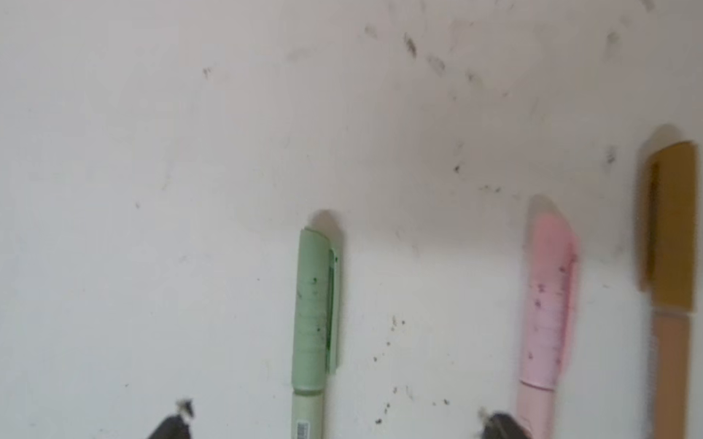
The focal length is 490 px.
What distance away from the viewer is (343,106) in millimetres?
215

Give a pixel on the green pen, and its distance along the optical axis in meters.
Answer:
(305, 422), 0.204 meters

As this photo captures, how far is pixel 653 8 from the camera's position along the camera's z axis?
201 mm

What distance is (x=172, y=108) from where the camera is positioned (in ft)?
0.742

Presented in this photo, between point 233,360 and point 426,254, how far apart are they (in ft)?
0.298

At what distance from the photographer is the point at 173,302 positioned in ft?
0.711

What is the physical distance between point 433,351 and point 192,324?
10.2 cm

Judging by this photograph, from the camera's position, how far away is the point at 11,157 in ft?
0.773

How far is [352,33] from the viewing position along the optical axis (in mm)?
218

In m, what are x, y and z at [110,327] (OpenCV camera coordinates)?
(-0.107, 0.044, 0.220)

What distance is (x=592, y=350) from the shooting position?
0.192 metres

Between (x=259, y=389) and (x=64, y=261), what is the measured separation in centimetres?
10.8

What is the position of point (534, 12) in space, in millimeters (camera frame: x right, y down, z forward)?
(79, -85, 207)

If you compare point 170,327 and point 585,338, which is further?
point 170,327

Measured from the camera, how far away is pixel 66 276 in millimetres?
225

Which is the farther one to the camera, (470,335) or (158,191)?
(158,191)

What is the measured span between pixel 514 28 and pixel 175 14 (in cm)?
16.1
